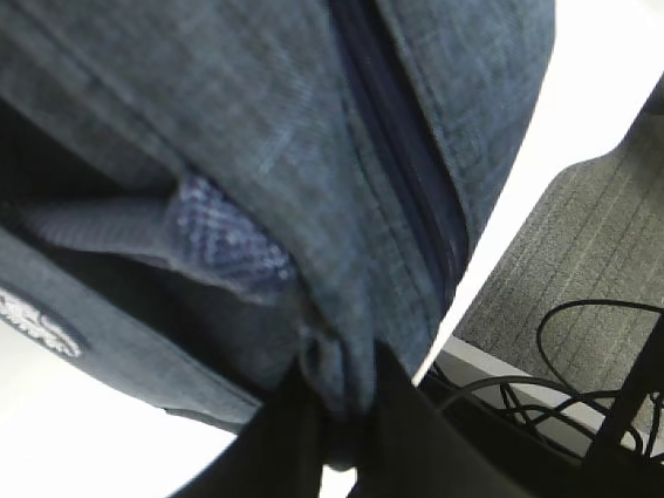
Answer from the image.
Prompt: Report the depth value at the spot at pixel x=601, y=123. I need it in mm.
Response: Around 325 millimetres

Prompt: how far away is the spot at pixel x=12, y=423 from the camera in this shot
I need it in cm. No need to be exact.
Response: Around 21 centimetres

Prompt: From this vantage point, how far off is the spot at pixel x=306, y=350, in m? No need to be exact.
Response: Around 0.10 metres

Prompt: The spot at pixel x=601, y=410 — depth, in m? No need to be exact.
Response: Around 0.46 metres

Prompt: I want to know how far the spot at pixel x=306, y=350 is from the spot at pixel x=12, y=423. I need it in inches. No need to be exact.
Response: Around 6 inches

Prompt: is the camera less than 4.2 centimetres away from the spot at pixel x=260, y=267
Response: No

